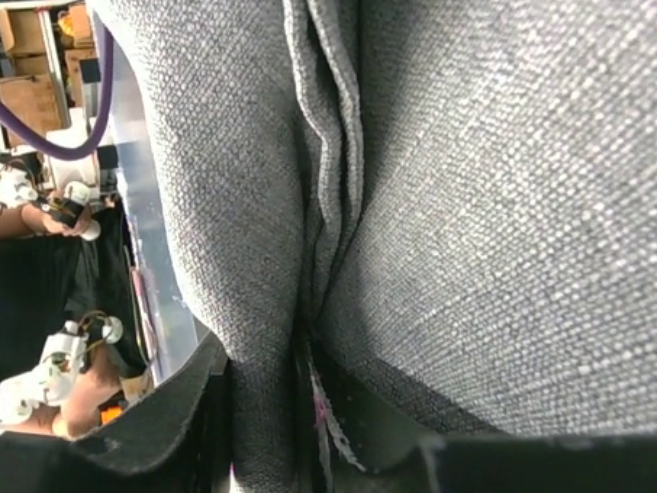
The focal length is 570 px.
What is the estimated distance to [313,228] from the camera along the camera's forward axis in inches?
4.66

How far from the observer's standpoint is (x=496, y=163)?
75 millimetres

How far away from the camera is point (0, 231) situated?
0.960 meters

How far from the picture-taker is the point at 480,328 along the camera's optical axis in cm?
8.3

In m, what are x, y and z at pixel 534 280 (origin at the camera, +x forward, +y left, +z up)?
(0.072, -0.025, -0.004)

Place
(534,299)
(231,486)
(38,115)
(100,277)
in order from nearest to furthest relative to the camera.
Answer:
(534,299), (231,486), (100,277), (38,115)

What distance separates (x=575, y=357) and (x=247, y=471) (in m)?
0.081

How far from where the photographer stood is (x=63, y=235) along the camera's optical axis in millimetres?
1030

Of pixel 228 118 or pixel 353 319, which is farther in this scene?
pixel 353 319

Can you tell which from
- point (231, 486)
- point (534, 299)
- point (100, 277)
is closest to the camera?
point (534, 299)

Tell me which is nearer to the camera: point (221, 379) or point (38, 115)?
point (221, 379)

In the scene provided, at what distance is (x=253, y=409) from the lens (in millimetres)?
118

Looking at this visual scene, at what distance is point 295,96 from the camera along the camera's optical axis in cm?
10.2

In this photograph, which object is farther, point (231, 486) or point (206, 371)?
point (231, 486)

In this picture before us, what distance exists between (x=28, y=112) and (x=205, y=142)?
11.442ft

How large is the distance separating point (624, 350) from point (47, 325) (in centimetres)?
105.9

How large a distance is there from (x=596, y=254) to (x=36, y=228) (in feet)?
3.653

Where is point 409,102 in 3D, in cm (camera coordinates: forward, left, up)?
(9.0, -1.2, 2.2)

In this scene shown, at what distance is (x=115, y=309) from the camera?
1009 mm

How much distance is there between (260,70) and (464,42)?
3.5 centimetres

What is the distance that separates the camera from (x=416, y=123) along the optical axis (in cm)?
9.0

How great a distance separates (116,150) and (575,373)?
677mm

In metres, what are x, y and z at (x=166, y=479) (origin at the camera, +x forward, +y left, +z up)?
(0.065, 0.019, -0.027)
